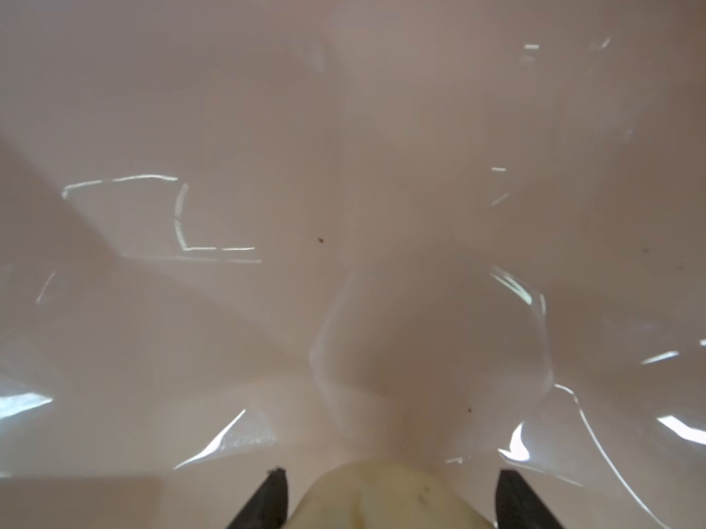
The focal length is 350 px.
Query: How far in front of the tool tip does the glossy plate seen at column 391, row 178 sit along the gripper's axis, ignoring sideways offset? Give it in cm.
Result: 1.7
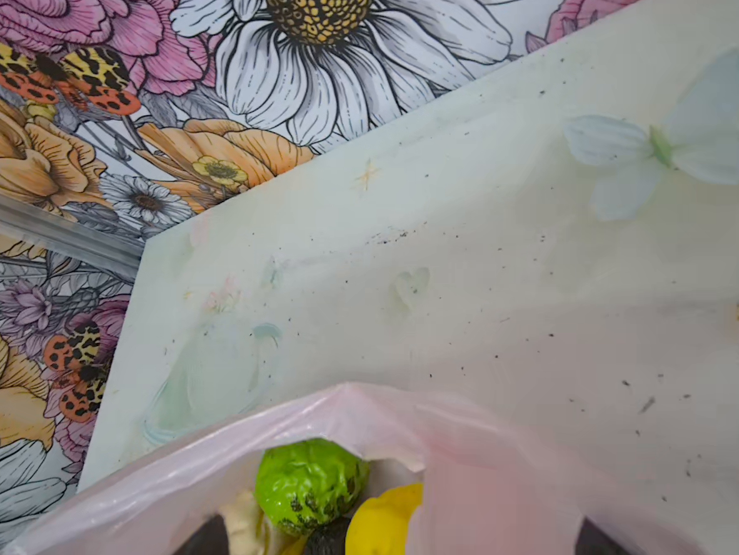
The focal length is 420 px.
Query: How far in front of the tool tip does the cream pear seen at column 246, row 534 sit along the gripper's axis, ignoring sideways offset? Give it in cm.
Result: 12.5
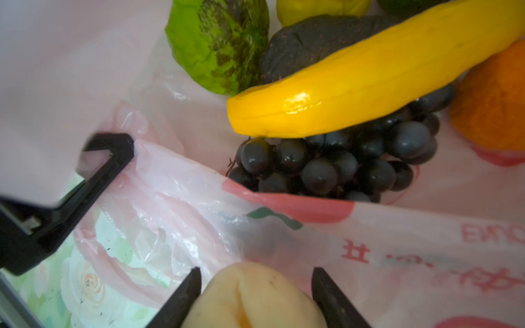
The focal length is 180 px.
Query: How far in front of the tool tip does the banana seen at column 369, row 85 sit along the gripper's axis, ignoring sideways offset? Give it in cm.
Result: 2.6
